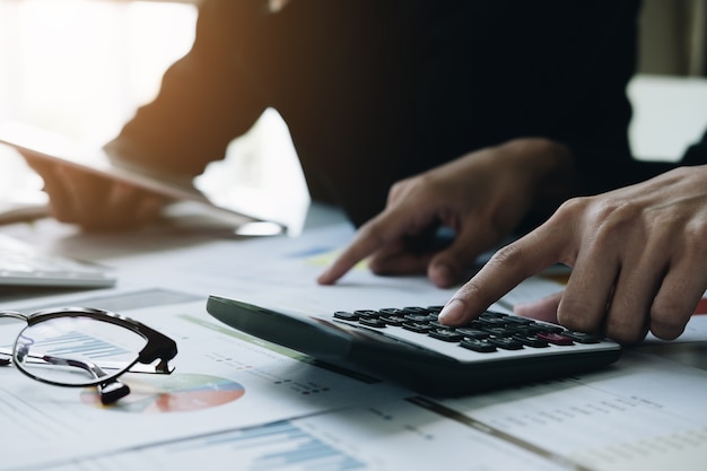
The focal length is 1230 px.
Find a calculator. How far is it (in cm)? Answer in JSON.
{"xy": [427, 346], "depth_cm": 49.9}
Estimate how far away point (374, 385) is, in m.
0.511
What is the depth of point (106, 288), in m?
0.742
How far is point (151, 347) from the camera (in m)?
0.524
